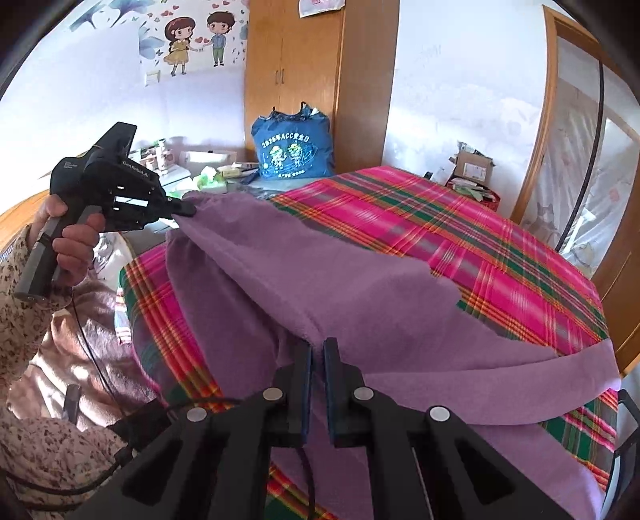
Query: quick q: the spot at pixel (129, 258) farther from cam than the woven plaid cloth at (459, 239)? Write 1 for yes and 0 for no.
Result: 1
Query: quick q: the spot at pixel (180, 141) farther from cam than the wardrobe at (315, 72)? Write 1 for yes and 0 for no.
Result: 1
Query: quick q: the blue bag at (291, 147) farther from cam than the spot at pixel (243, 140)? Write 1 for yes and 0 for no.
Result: 0
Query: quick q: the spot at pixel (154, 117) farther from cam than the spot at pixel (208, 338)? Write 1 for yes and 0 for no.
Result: 1
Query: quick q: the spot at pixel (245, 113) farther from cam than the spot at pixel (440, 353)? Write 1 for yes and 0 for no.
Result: 1
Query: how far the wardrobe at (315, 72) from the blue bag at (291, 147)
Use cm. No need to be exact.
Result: 60
